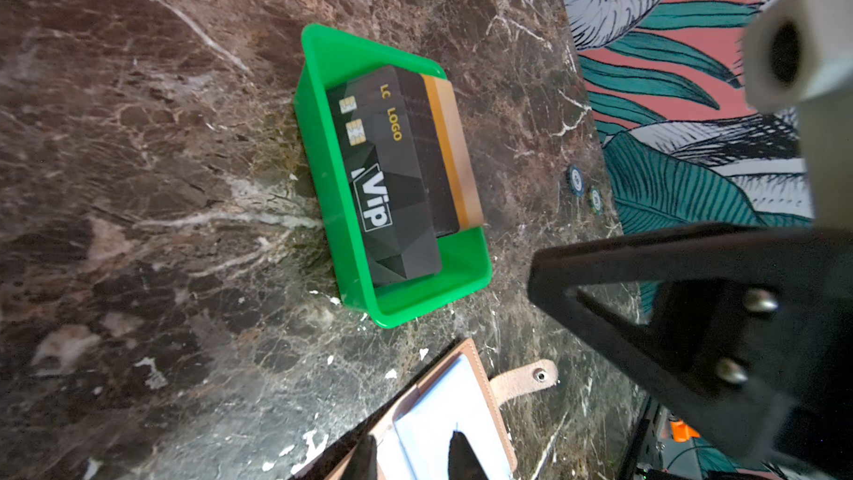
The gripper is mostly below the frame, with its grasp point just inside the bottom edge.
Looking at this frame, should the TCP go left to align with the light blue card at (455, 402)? No.
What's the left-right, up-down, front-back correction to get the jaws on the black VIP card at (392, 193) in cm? Left 0.7 centimetres / up 4.8 centimetres / forward 9.8 centimetres.
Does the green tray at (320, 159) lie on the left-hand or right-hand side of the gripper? Left.
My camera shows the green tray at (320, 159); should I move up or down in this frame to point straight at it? Up.
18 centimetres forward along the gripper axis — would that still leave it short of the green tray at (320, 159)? No.
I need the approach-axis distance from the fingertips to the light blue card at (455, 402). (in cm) 8.6 centimetres.
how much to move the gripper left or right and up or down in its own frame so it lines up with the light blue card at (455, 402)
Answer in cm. Right 3.2 centimetres / down 7.7 centimetres.
